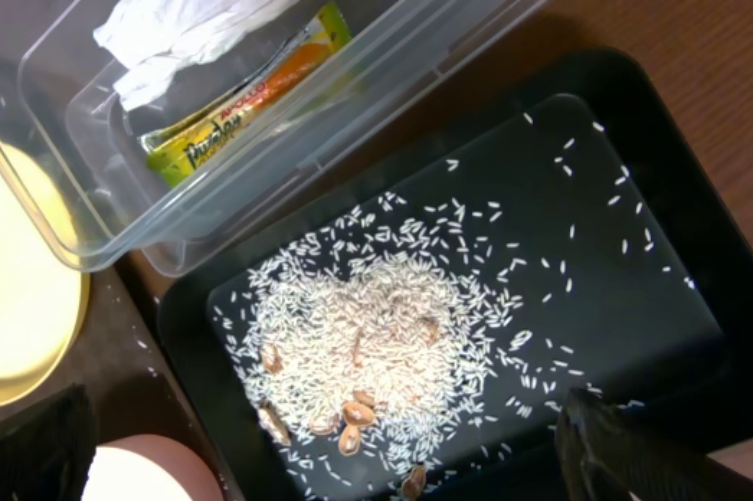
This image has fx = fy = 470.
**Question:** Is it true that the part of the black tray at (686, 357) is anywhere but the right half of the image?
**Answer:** no

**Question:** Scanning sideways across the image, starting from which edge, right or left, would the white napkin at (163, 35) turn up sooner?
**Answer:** left

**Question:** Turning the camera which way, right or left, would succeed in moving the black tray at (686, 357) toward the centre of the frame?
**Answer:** right

